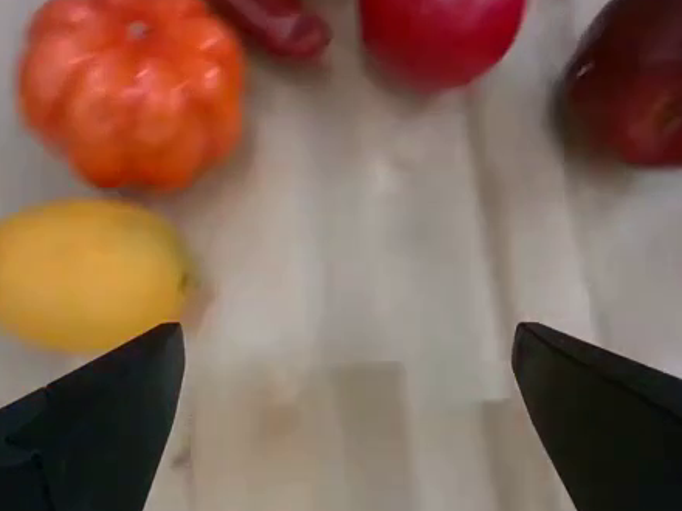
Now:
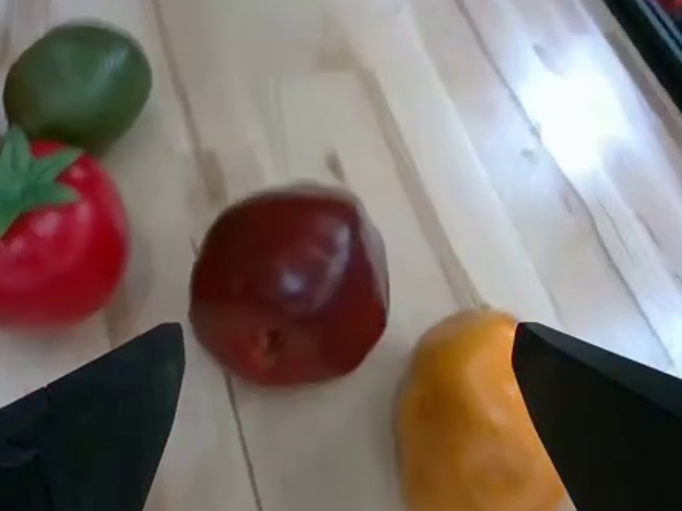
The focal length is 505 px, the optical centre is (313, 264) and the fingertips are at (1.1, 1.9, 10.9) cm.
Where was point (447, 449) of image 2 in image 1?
out of view
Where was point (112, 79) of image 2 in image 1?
out of view
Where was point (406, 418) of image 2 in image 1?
out of view
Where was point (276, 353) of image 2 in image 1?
[660, 129]
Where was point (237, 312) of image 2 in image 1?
[642, 81]
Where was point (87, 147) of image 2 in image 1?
out of view
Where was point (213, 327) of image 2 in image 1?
[593, 102]
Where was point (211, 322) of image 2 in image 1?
[597, 96]
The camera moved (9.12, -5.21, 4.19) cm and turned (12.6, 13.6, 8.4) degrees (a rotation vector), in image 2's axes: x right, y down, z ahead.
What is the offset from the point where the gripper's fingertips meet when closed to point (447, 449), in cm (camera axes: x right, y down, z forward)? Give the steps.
Match in image 1: out of view, so can't triangulate
Estimated depth ≈ 17.4 cm
Right of the camera = (x - centre x) × depth / focal length = (447 - 313) × 17.4 / 505 = 4.6 cm
Down from the camera = (y - centre y) × depth / focal length = (449 - 264) × 17.4 / 505 = 6.4 cm
From the fingertips = (right, down, depth) - fingertips = (4.6, 6.4, 17.4) - (1.1, 1.9, 10.9) = (3.5, 4.5, 6.5) cm
Would closing now pinch that exact spot? no
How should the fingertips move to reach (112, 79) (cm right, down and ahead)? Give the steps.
Match in image 1: out of view, so can't triangulate
Estimated depth ≈ 21.8 cm
Right of the camera = (x - centre x) × depth / focal length = (112 - 313) × 21.8 / 505 = -8.7 cm
Down from the camera = (y - centre y) × depth / focal length = (79 - 264) × 21.8 / 505 = -8.0 cm
From the fingertips = (right, down, depth) - fingertips = (-8.7, -8.0, 21.8) - (1.1, 1.9, 10.9) = (-9.8, -9.9, 10.9) cm
Would closing now pinch that exact spot? no
